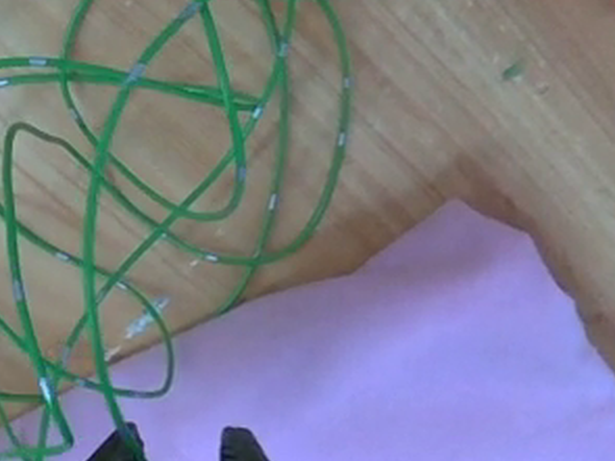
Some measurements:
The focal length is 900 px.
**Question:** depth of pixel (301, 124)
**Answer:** 210mm.

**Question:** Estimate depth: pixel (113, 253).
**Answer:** 215mm.

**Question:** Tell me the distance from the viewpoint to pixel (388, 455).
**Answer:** 206mm.

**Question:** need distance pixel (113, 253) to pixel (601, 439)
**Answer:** 125mm.

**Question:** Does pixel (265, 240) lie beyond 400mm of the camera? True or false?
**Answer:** False.

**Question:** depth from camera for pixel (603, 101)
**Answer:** 220mm.

